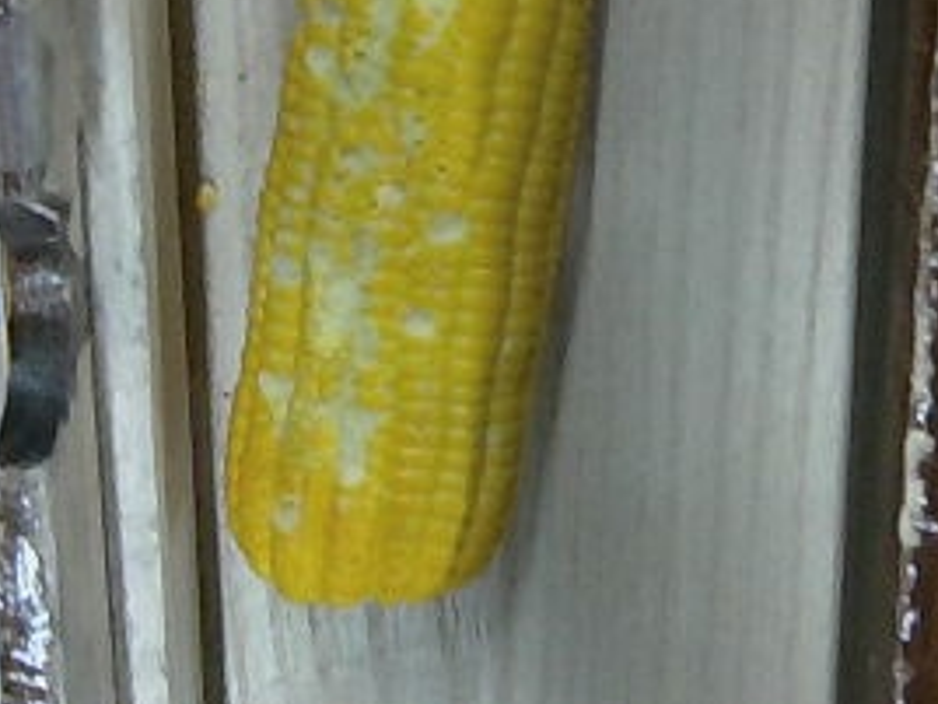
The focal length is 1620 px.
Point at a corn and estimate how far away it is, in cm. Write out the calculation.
Position in the image: (439, 64)
Endpoints: (300, 23), (587, 68)
Size in the image = sqrt((587 - 300)^2 + (68 - 23)^2) = 291 px
Real size: about 4.7 cm
Depth = focal length * real size / size in the image = 1620 * 4.7 / 291 = 26.2 cm
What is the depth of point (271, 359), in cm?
26.8
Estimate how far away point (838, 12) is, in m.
0.303
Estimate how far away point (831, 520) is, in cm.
33.2
